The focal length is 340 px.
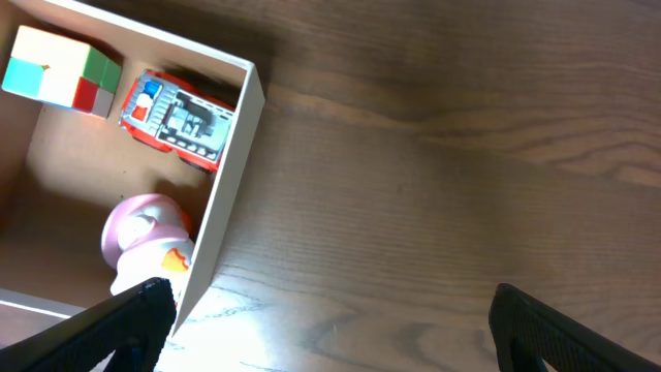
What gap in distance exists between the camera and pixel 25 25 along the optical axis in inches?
9.68

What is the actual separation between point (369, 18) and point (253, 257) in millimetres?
255

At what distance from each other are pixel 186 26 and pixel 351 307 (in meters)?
0.306

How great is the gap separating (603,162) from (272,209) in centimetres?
35.2

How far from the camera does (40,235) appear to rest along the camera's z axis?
291 millimetres

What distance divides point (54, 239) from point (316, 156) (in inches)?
9.59

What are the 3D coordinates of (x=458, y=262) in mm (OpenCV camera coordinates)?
(132, 79, 338)

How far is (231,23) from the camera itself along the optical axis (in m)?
0.309

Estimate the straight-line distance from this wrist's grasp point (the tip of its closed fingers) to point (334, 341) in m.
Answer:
0.258

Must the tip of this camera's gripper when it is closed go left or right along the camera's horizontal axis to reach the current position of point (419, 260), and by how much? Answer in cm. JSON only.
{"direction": "right", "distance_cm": 9.2}

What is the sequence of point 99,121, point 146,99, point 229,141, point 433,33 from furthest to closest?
point 433,33, point 99,121, point 146,99, point 229,141

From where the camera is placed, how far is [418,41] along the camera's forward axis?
0.329m

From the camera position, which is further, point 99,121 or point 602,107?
point 602,107

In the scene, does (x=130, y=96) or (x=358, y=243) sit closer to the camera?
(x=130, y=96)

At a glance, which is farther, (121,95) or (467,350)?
(467,350)

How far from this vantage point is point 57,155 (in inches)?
11.48

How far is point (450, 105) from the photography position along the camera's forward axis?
334 millimetres

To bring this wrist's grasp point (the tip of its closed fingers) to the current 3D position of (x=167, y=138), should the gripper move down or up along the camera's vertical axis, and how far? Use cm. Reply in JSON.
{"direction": "up", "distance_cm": 6.7}

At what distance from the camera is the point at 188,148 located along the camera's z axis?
0.763ft

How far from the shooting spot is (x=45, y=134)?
0.954 feet

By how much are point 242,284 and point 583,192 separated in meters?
0.363

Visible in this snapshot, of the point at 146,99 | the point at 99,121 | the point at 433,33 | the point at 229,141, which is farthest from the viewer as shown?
the point at 433,33

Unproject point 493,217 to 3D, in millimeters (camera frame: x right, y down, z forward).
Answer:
(169, 34, 341)

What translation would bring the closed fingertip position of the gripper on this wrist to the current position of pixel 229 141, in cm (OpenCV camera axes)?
(-6.1, -6.2, 11.5)

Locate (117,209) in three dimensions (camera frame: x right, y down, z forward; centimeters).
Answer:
(-16.0, 1.9, 25.4)

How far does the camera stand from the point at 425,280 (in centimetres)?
33.4

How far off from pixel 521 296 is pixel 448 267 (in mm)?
271
